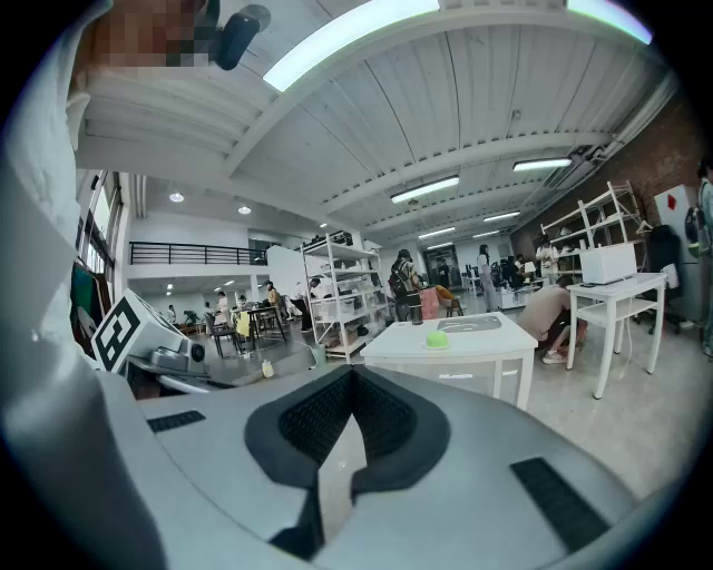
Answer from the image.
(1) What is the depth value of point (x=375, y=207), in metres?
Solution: about 3.91 meters
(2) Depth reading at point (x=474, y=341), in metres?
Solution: about 0.67 meters
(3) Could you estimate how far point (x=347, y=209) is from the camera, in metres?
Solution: about 3.82 meters
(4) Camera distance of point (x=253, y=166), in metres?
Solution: about 1.88 meters
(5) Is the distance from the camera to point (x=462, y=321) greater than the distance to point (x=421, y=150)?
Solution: nope
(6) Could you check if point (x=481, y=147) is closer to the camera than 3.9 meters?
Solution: yep
